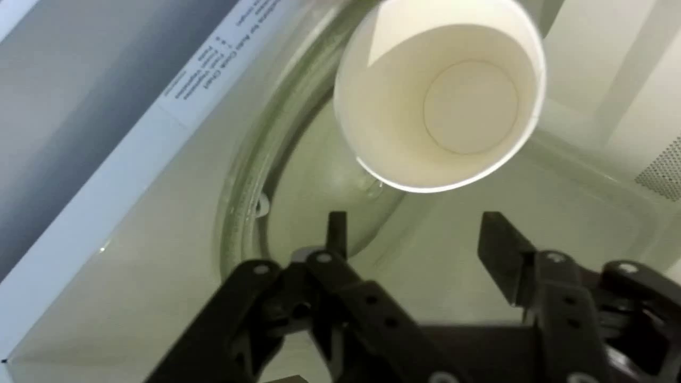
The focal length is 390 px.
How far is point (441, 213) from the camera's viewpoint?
431 mm

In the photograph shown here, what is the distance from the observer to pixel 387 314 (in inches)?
3.54

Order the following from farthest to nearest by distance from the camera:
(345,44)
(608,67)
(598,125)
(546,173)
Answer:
(546,173) > (598,125) > (608,67) > (345,44)

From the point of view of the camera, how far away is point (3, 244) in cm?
16.6

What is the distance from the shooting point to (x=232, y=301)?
10.1 centimetres

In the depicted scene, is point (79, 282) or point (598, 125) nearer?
point (79, 282)

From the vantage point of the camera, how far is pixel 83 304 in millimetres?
158

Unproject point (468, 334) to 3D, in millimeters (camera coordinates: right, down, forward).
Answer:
(30, 34, 92)

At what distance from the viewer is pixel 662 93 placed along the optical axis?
251 mm

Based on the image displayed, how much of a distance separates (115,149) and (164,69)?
43 mm

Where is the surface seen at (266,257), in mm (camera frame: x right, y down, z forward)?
(-46, 39, 232)

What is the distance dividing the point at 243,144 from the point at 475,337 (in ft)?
0.414

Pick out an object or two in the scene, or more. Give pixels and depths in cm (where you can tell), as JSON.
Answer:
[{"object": "white cup", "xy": [471, 107]}, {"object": "round glass turntable", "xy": [234, 234]}, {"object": "labelled strip", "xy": [218, 59], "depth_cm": 16.2}]

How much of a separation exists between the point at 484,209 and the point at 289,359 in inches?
9.75

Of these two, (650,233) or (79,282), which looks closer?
(79,282)

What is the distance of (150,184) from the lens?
5.99 inches

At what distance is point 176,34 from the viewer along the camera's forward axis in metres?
0.173
